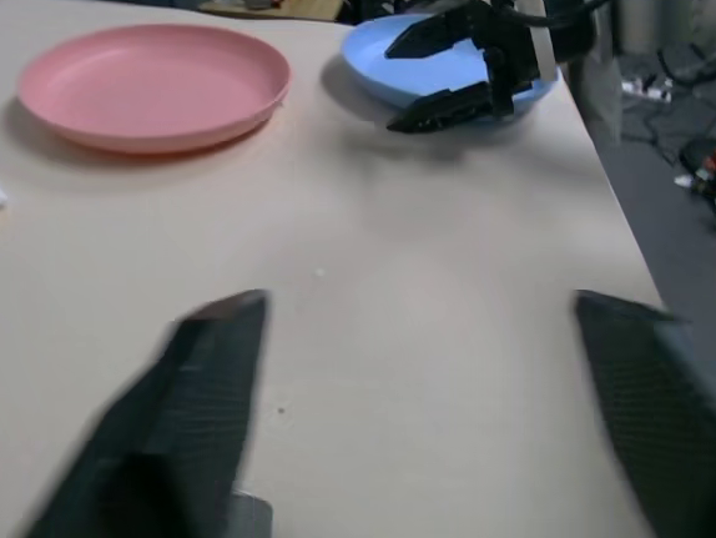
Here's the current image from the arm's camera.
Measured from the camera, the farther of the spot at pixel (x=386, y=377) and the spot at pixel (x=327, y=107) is the spot at pixel (x=327, y=107).
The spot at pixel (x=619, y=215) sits 12 inches from the camera.
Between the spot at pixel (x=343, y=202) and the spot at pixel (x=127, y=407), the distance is 9 inches.
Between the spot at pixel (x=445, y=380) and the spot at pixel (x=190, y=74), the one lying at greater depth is the spot at pixel (x=190, y=74).
